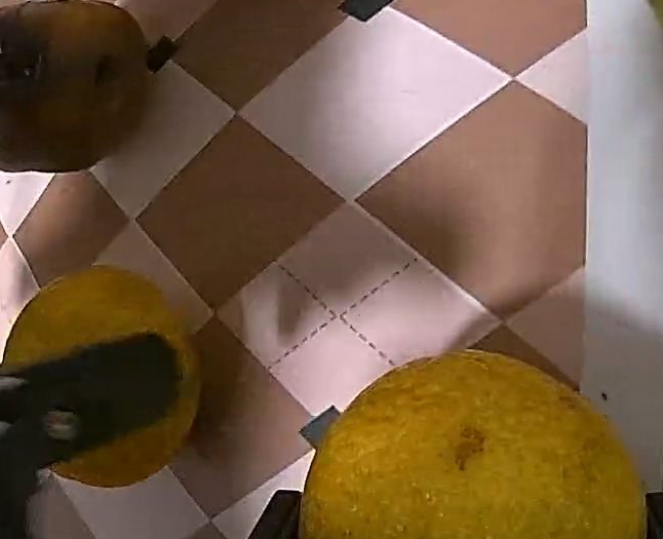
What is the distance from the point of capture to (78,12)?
0.173 m

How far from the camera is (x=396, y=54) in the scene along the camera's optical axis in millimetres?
164

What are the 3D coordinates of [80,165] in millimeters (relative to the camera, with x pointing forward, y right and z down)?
(196, -83, -35)

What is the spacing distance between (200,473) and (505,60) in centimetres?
14.1

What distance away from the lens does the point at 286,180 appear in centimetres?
17.5

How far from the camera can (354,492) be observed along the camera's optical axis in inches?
3.52

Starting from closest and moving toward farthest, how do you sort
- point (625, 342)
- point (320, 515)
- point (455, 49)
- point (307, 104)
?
point (320, 515), point (625, 342), point (455, 49), point (307, 104)

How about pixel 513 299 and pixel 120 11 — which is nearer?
pixel 513 299

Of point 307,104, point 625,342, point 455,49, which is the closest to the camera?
point 625,342

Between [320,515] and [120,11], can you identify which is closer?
[320,515]

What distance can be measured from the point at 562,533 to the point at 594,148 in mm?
90

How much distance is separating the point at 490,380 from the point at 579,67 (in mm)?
85

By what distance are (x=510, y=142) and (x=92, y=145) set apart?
0.128 m

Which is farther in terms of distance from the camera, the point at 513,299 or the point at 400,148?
the point at 400,148

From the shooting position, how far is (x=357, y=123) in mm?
167

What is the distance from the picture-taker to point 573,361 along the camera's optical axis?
130 millimetres

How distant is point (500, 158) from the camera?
0.145 meters

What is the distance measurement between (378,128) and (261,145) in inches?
1.47

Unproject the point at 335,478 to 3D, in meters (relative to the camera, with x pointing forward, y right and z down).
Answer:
(0.093, 0.000, 0.032)

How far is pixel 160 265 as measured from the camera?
196 millimetres

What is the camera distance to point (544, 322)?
5.30 inches

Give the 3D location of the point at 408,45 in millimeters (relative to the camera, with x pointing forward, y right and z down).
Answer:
(163, 19, -60)

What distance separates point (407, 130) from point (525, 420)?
0.296ft
